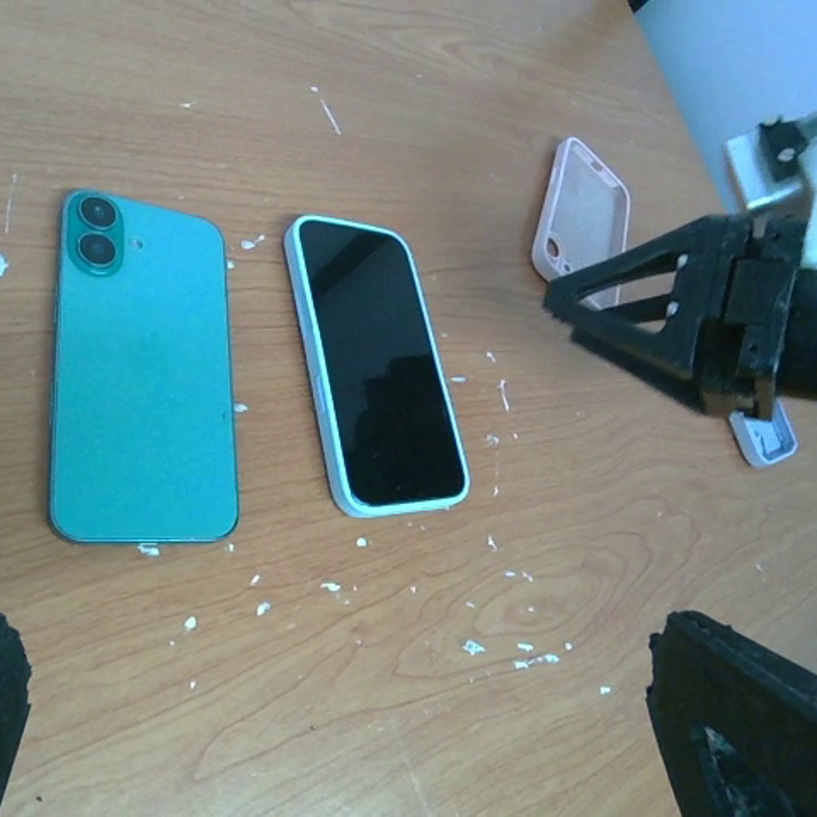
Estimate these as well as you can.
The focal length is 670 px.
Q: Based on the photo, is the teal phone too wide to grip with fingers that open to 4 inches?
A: no
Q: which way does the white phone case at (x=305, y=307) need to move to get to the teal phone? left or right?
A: left
